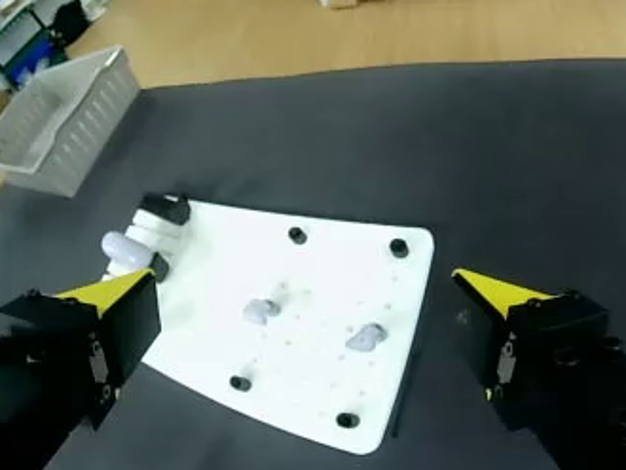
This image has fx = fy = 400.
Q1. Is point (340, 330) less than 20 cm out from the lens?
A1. no

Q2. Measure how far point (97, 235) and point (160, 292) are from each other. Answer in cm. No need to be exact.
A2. 15 cm

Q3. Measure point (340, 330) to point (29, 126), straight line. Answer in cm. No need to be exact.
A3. 74 cm

